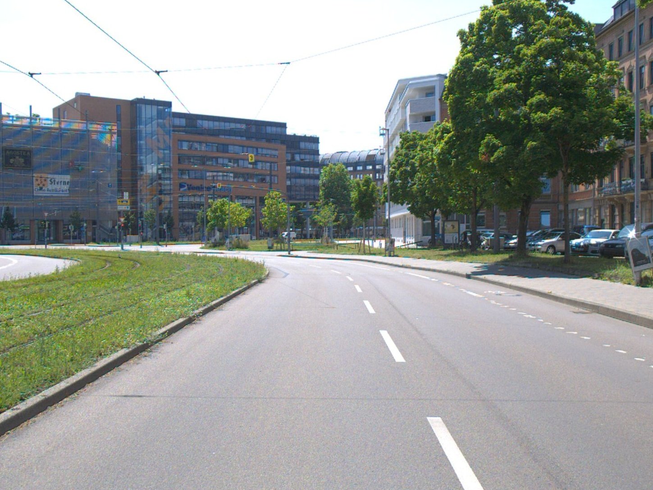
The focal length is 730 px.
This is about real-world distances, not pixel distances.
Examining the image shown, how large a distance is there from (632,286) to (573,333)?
922 cm

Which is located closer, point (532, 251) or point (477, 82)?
point (477, 82)

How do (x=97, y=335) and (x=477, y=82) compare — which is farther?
(x=477, y=82)

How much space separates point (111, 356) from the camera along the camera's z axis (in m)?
8.79

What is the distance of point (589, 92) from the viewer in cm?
2832

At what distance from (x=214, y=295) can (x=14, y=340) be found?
676 cm

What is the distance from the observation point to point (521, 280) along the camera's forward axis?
2571 centimetres

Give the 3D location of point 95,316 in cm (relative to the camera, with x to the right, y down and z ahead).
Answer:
(-416, 123, 1318)

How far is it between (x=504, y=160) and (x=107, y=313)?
63.5 feet

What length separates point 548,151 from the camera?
26.7 meters

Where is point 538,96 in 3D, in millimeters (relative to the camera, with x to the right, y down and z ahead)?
(8153, -5432, 27753)

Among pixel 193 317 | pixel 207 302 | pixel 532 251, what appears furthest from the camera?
pixel 532 251

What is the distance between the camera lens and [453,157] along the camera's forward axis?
107 ft

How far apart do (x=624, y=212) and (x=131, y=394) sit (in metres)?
61.1

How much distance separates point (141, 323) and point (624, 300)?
1095 cm

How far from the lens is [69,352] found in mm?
8934

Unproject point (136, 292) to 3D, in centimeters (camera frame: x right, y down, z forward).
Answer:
(-485, 117, 1871)

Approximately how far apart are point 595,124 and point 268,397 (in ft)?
75.1

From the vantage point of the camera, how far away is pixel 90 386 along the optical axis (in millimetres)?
7467

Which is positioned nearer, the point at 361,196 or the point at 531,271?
the point at 531,271

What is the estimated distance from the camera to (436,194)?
5057cm

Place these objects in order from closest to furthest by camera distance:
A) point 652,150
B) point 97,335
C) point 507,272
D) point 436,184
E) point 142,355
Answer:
point 142,355 < point 97,335 < point 507,272 < point 436,184 < point 652,150

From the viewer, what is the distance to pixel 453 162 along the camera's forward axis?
32.5 m
